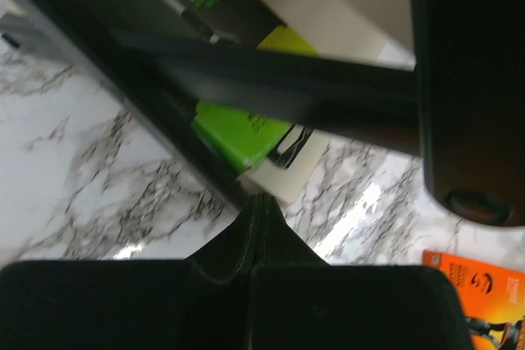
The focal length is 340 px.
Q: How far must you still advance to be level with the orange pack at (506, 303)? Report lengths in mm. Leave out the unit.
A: 18
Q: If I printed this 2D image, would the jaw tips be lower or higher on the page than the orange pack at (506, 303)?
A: higher
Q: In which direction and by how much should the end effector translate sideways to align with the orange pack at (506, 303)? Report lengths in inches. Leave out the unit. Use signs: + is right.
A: +8.8
